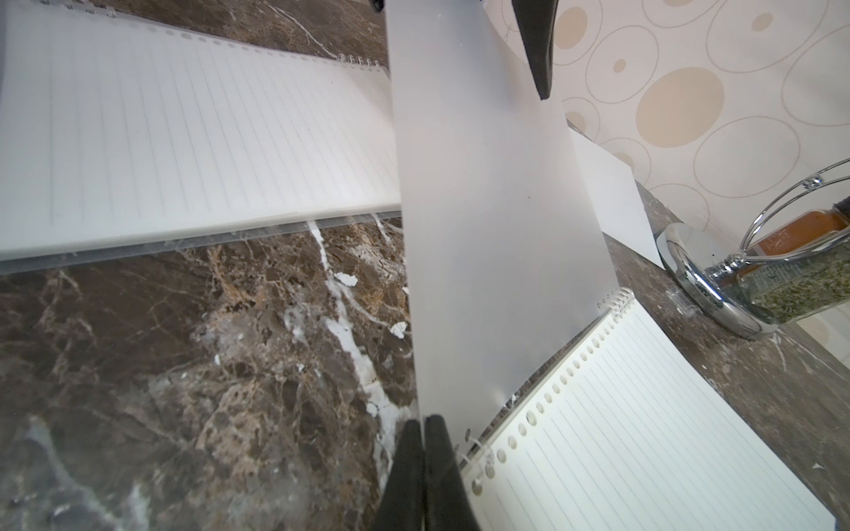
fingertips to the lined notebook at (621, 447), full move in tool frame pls 4.4 in to the right, 2.9 in down, 1.8 in forward
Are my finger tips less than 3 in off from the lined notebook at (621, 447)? no
